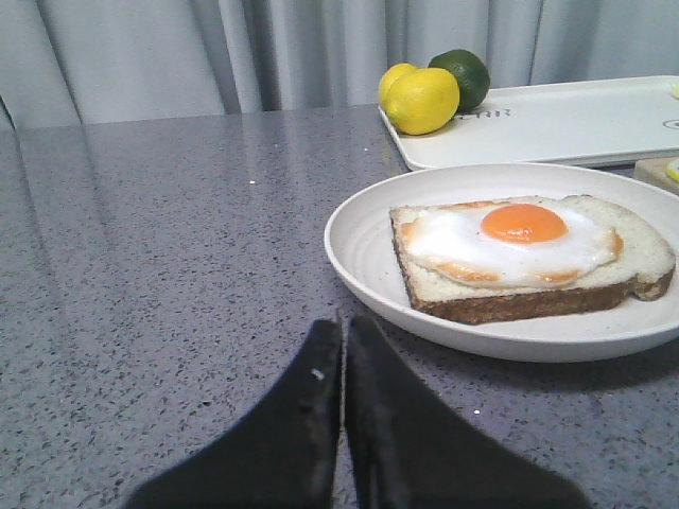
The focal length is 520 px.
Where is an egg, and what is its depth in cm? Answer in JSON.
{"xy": [489, 244], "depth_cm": 26.2}
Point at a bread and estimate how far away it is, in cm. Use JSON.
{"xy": [642, 270], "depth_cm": 24.5}
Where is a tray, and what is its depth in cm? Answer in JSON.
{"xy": [605, 122], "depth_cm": 54.5}
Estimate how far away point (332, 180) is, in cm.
43.6
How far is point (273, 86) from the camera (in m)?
0.71
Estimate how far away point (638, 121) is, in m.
0.54
